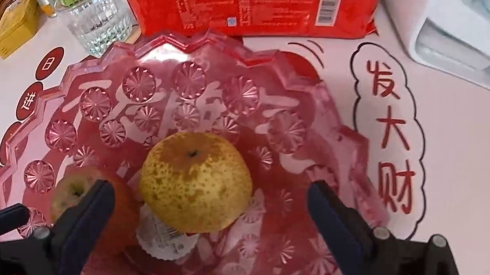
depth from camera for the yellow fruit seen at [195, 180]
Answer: Its depth is about 12.6 cm.
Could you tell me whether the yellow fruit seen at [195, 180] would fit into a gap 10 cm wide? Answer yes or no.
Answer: Yes
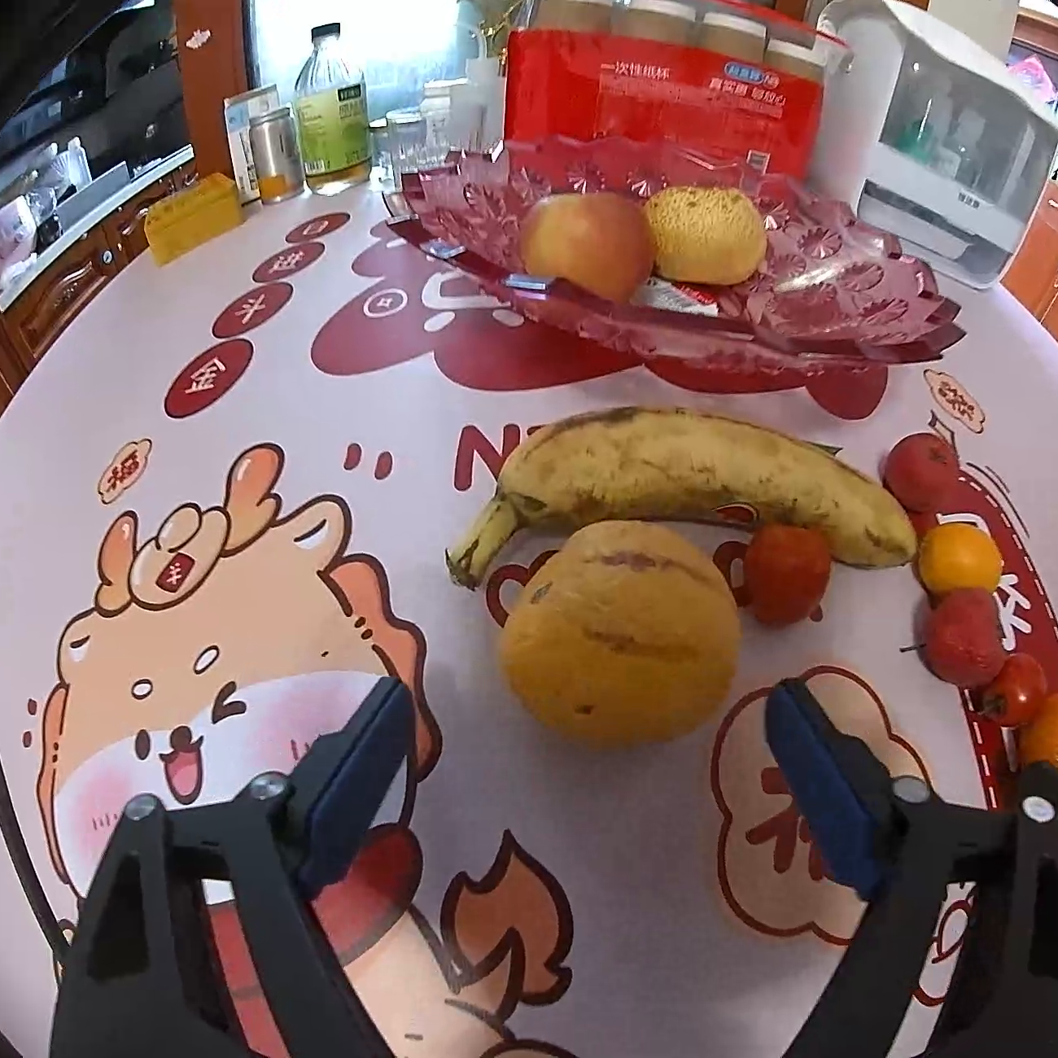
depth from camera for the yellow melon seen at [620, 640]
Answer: Its depth is about 9.2 cm.
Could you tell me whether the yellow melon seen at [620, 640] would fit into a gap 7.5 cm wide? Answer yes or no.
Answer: Yes
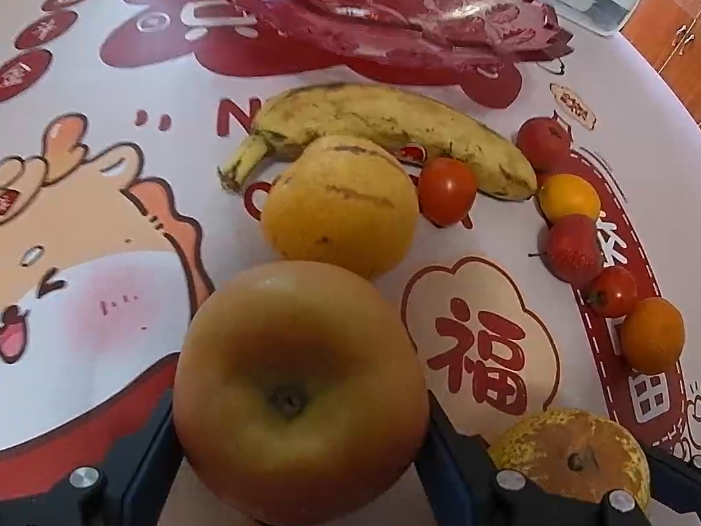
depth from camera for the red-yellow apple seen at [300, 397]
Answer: Its depth is about 8.4 cm.
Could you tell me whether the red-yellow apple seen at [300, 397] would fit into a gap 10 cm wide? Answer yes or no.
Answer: Yes
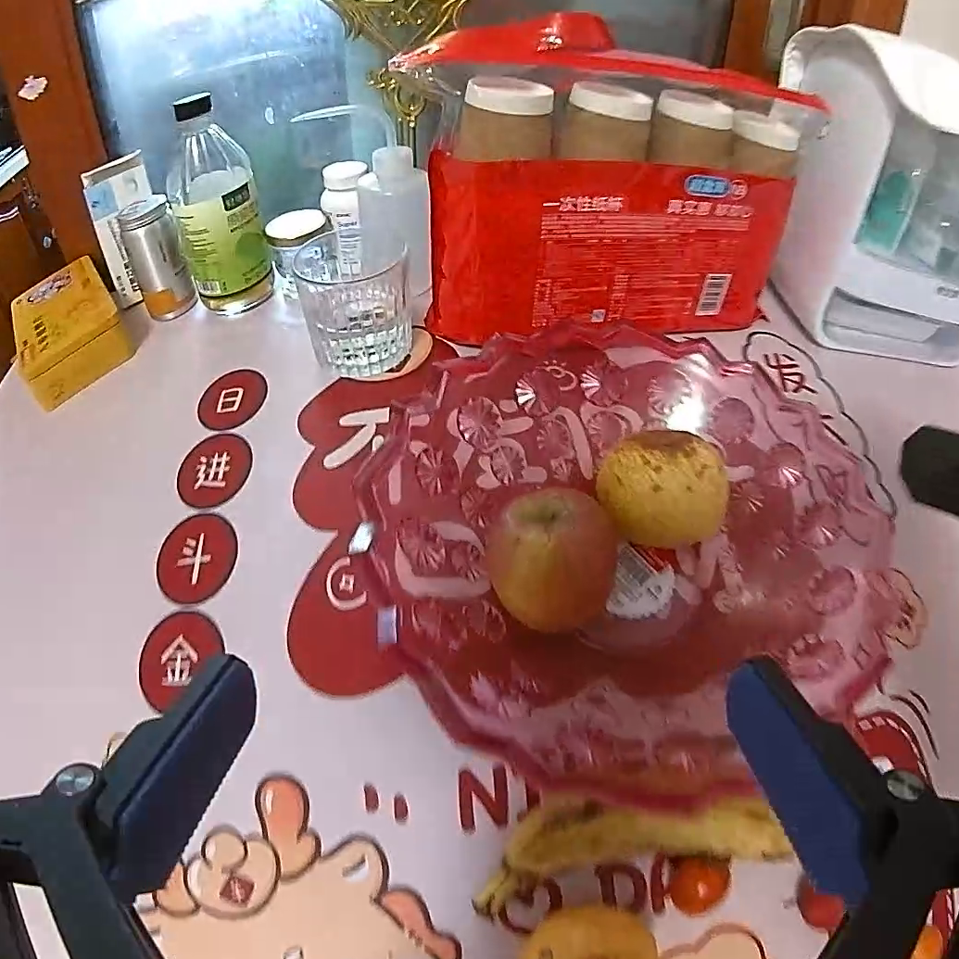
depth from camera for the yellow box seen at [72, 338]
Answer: Its depth is about 37.5 cm.
